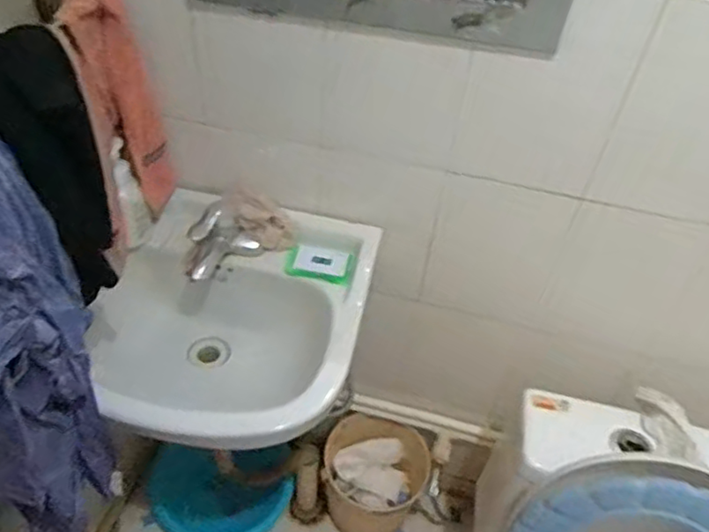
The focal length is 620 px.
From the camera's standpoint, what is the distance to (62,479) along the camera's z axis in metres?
0.841

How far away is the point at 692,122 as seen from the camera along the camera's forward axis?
0.819 meters

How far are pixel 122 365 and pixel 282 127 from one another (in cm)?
50.3

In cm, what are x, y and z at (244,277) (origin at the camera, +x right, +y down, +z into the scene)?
(-19.6, 2.1, 108.9)

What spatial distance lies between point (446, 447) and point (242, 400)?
1.696 ft

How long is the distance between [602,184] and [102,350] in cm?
83.0

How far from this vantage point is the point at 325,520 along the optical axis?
5.155 ft

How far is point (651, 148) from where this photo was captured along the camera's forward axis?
0.851 metres

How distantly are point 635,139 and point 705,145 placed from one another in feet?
0.280

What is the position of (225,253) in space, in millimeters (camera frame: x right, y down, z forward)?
(-223, -22, 1056)

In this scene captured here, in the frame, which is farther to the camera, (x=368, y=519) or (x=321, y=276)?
(x=368, y=519)

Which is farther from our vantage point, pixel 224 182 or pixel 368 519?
pixel 368 519

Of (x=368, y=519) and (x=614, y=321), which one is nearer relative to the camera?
(x=614, y=321)

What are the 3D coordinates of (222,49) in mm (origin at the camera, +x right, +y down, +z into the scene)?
(-207, -339, 958)

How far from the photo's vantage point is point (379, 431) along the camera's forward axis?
4.939 ft

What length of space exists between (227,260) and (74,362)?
0.361 meters

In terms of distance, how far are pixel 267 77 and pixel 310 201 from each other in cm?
26.4

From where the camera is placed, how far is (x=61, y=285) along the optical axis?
722 mm

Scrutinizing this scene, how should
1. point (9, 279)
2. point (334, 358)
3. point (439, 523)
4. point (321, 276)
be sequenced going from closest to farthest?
point (9, 279), point (334, 358), point (321, 276), point (439, 523)

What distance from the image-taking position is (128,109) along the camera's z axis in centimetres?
93.8

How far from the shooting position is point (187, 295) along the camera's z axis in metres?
1.063

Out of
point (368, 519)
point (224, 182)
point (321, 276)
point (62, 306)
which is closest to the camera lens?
point (62, 306)

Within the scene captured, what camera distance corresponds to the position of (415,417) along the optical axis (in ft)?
4.516
